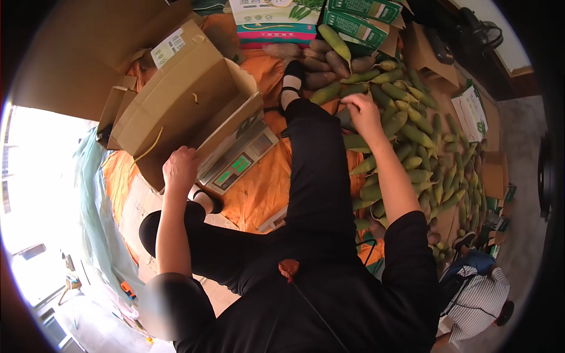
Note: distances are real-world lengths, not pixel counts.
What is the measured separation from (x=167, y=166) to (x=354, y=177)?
73.3 centimetres

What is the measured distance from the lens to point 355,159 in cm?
76.2

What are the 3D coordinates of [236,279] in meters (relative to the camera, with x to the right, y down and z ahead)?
(-0.110, 0.277, 0.412)

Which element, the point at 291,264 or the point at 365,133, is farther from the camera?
the point at 365,133

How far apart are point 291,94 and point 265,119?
170 millimetres

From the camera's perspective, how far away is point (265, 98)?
2.422ft

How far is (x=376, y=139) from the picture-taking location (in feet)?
1.089

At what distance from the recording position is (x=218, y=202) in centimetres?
72.4

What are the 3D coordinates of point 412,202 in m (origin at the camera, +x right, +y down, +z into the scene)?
(0.258, 0.052, 0.272)

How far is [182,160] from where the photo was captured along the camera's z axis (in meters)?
0.334

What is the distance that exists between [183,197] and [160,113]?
218 mm

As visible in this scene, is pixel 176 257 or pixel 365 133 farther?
pixel 365 133

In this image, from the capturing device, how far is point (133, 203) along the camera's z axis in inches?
29.76

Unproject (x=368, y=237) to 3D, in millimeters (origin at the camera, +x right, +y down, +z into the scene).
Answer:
(446, 303, 767)

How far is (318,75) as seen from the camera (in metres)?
0.678

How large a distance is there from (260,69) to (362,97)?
52.4 cm

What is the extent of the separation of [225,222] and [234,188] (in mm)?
165

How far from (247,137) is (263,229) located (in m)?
0.391

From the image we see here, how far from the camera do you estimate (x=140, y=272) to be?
0.794 metres

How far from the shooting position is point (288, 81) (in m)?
0.625
